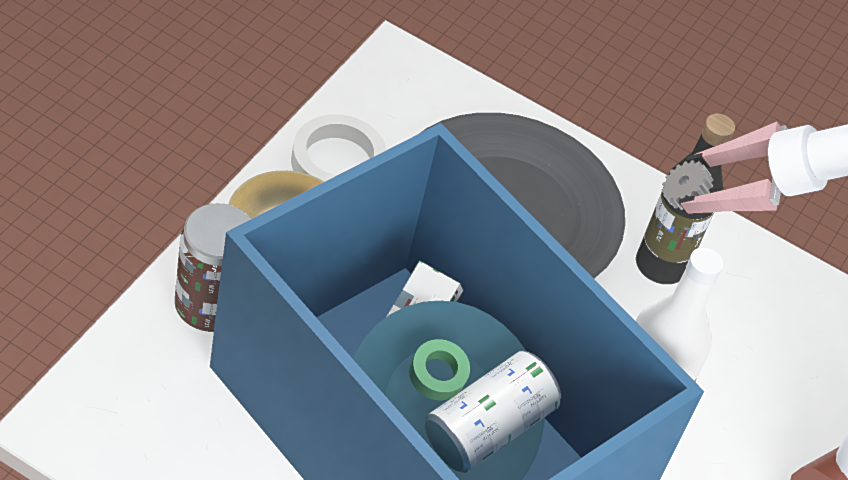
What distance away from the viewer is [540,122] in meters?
2.13

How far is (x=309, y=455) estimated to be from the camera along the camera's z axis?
5.785ft

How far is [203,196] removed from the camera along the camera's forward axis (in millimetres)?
3145

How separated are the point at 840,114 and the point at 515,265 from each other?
187.4 centimetres

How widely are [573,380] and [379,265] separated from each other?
254 millimetres

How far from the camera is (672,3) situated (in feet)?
11.94

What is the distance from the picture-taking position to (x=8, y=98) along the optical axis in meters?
3.21

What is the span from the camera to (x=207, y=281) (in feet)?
5.96

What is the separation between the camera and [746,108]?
3.49 metres

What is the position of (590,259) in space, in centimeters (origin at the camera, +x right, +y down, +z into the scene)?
(18.2, 2.1, 201.5)

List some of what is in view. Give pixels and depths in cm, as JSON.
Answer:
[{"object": "can", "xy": [493, 411], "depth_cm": 173.3}]

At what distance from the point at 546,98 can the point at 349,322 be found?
1569 mm

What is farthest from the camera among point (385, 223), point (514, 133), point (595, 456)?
point (514, 133)

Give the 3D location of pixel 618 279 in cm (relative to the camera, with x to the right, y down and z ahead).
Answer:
(21.3, 4.3, 202.1)

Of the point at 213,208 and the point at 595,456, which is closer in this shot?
the point at 595,456

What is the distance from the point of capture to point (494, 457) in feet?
5.89

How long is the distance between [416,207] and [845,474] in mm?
504

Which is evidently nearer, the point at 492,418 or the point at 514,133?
the point at 492,418
